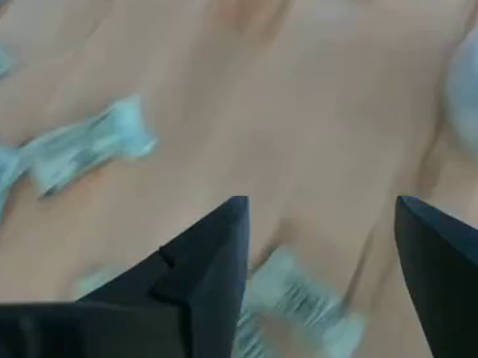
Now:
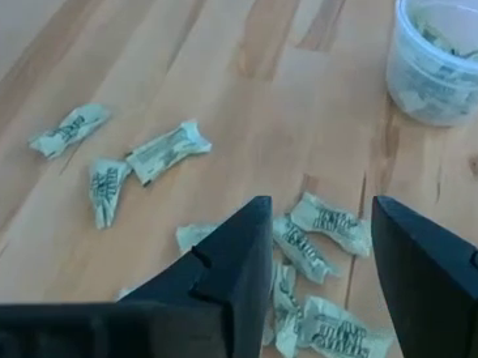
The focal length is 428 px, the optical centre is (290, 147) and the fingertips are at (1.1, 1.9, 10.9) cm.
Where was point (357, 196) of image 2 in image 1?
[351, 267]
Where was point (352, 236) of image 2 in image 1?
[326, 339]
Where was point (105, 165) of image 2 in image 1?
out of view
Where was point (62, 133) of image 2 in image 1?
out of view
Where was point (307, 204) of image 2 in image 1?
[276, 270]
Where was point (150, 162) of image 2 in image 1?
[57, 161]
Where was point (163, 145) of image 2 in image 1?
[81, 136]
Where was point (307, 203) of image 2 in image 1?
[276, 268]
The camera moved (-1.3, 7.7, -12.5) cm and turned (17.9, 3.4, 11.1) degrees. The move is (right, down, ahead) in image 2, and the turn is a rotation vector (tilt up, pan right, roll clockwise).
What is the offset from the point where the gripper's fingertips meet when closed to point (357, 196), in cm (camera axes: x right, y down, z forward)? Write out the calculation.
Match in image 1: (351, 267)
Lens distortion: small
With the camera's turn undone = (351, 267) rotated by (-17.9, -3.4, -11.1) degrees = (371, 413)
Shift in y = 413 - 196 = 217 px
Pixels from centre = 413 - 147 = 266 px
Depth = (focal length * move down - pixels from centre * move ahead) / shift = (428 * 7.7 - 266 * (-12.5)) / 217 = (3295.6 - (-3325)) / 217 = 6620.6 / 217 = 30.5 cm
Right of the camera = (x - centre x) * depth / focal length = (357 - 290) * 30.5 / 428 = 4.8 cm
Down from the camera = (y - centre y) * depth / focal length = (196 - 147) * 30.5 / 428 = 3.5 cm
Offset = (right, down, depth) - fingertips = (4.8, 3.5, 30.5) - (1.1, 1.9, 10.9) = (3.7, 1.6, 19.6) cm
Is that point where the fingertips would close? no
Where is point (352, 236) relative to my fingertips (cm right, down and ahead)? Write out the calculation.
Match in image 1: (326, 339)
Lens distortion: small
With the camera's turn undone = (326, 339) rotated by (-17.9, -3.4, -11.1) degrees = (365, 519)
Shift in y = 519 - 236 = 283 px
Pixels from centre = 519 - 147 = 372 px
Depth = (focal length * move down - pixels from centre * move ahead) / shift = (428 * 7.7 - 372 * (-12.5)) / 283 = (3295.6 - (-4650)) / 283 = 7945.6 / 283 = 28.1 cm
Right of the camera = (x - centre x) * depth / focal length = (352 - 290) * 28.1 / 428 = 4.1 cm
Down from the camera = (y - centre y) * depth / focal length = (236 - 147) * 28.1 / 428 = 5.8 cm
Offset = (right, down, depth) - fingertips = (4.1, 5.8, 28.1) - (1.1, 1.9, 10.9) = (3.0, 3.9, 17.2) cm
Is that point where the fingertips would close? no
